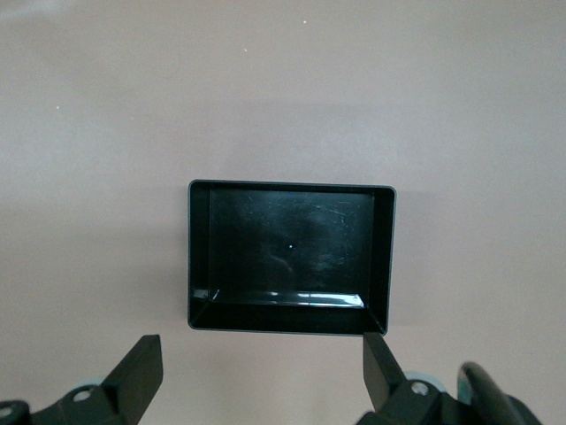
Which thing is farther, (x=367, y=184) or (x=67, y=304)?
(x=67, y=304)

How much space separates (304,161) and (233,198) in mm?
149

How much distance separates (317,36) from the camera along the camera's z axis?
612 millimetres

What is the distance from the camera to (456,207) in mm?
629

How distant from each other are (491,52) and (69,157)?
0.800 m

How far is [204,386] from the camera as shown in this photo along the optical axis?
677mm

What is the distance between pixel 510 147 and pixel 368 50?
31.2 centimetres

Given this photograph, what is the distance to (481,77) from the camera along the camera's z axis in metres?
0.608

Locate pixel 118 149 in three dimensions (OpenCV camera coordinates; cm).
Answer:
(-31.6, -12.2, 64.3)

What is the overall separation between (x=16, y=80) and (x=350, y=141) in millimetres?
637

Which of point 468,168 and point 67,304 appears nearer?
point 468,168

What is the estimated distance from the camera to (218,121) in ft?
2.072

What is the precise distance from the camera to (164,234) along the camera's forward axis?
2.146 feet

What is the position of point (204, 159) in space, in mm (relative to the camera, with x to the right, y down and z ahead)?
(-150, -101, 639)

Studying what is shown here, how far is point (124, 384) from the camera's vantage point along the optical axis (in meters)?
0.115

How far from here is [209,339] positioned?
2.193 ft

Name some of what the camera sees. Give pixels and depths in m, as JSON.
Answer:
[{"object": "black box", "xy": [287, 317], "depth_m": 0.594}]
